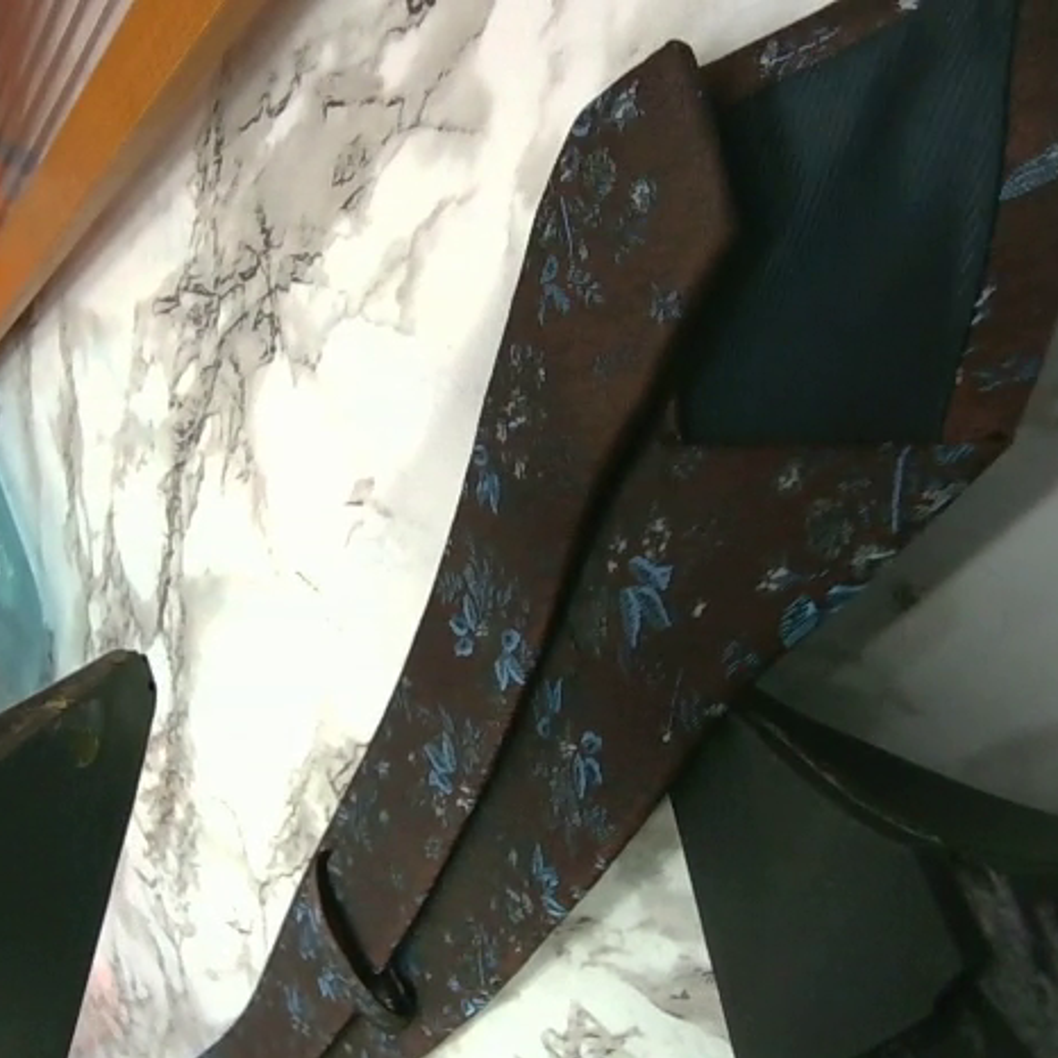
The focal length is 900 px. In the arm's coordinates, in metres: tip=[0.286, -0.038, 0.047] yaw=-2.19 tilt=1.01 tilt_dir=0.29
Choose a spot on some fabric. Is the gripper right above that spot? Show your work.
Fabric: pixel (664, 521)
Going straight down, the gripper lands at: (510, 627)
Gap right in the image: about 0.033 m
Gap up in the image: about 0.028 m
Image right, in the arm's axes = (cos(yaw), sin(yaw)) = (cos(-2.19), sin(-2.19)) = (-0.580, -0.814)
Image up, in the arm's axes = (-sin(yaw), cos(yaw)) = (0.814, -0.580)
Move = gap right * image right + gap up * image up = 0.033 * (-0.580, -0.814) + 0.028 * (0.814, -0.580) = (0.004, -0.043) m
Target = tip + move = (0.286, -0.038) + (0.004, -0.043) = (0.290, -0.081) m
Length of the move = sqrt(0.004^2 + (-0.043)^2) = 0.043 m
Lined up (within 0.02 m)? 0.043 >= 0.02, so no
